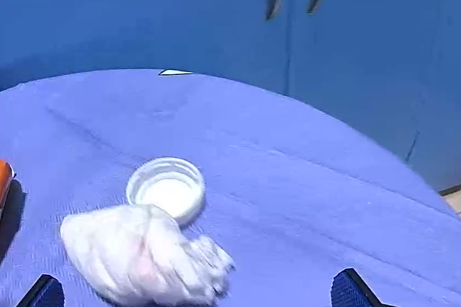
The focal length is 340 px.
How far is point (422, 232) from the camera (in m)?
0.15
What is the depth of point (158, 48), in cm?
34.3
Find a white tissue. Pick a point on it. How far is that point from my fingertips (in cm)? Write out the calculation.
Where the fingertips would meet: at (199, 272), depth ≈ 12.9 cm
White tissue: at (132, 253), depth ≈ 12.9 cm
Ahead = object depth - fingertip depth = 12.9 - 12.9 = 0.0 cm
Right of the fingertips ≈ -2.7 cm
Down from the fingertips ≈ -0.7 cm
Total distance = sqrt(ahead^2 + right^2 + down^2) = sqrt(0.0^2 + (-2.7)^2 + (-0.7)^2) = 2.8 cm
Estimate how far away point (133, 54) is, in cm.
33.9
